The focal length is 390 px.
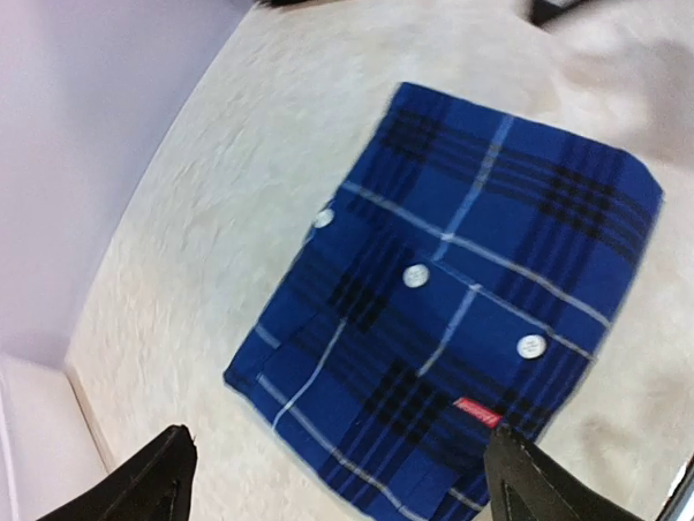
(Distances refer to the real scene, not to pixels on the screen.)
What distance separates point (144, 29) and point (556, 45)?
547mm

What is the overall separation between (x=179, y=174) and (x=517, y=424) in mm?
481

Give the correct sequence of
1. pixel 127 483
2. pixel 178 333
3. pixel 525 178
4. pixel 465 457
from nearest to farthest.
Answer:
pixel 127 483
pixel 465 457
pixel 525 178
pixel 178 333

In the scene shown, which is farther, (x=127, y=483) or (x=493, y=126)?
(x=493, y=126)

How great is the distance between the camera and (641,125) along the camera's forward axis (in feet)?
0.71

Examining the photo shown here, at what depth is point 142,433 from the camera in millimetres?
380

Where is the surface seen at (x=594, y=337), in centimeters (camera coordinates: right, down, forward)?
(13.4, 4.2, 18.2)

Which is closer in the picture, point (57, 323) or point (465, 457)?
point (465, 457)

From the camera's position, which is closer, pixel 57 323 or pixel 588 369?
pixel 588 369

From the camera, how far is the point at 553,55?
0.869ft

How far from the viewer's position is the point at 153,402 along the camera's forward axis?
38.3 cm

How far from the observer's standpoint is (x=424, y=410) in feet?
0.66

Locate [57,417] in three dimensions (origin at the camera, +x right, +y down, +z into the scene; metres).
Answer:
(-0.383, 0.213, 0.394)

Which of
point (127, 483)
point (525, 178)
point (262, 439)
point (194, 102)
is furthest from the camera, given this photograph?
point (194, 102)

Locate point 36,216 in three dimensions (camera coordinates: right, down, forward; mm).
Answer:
(-463, -63, 456)

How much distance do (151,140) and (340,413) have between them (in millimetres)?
529

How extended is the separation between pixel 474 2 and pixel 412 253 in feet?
0.93

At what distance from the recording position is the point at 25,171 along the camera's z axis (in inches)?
16.55

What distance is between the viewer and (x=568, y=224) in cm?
19.4

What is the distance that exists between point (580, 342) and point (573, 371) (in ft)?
0.05

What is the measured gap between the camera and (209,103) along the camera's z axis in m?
0.51

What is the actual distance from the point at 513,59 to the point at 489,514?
34.4 cm

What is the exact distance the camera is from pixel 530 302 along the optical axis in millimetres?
190
